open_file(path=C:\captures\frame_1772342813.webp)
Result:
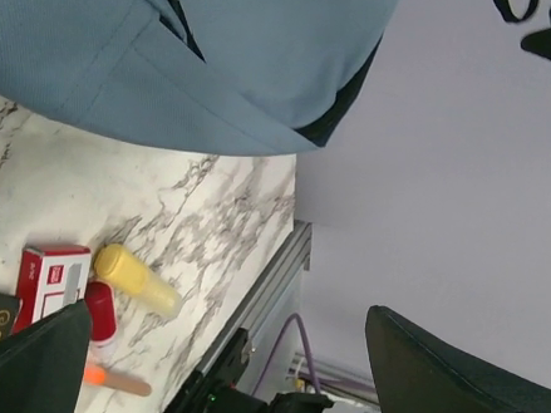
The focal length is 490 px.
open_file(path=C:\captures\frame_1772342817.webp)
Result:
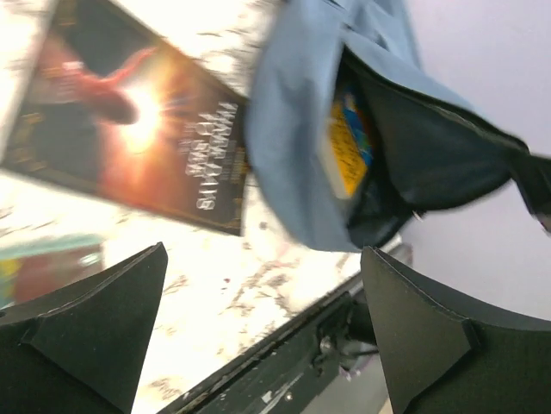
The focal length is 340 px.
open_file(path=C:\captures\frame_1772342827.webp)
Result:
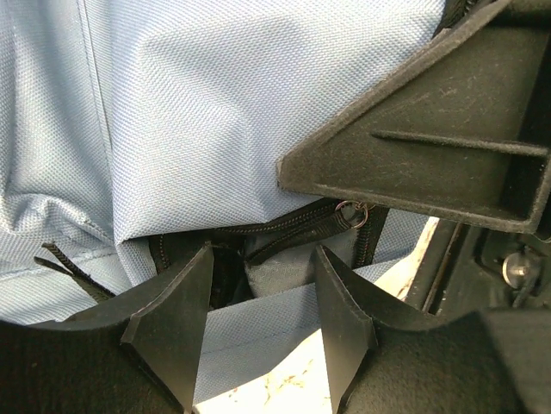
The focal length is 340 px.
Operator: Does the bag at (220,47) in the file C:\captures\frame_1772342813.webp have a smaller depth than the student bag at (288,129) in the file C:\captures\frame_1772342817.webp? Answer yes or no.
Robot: yes
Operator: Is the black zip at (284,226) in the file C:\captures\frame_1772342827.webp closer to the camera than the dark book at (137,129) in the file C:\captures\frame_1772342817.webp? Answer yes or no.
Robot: yes
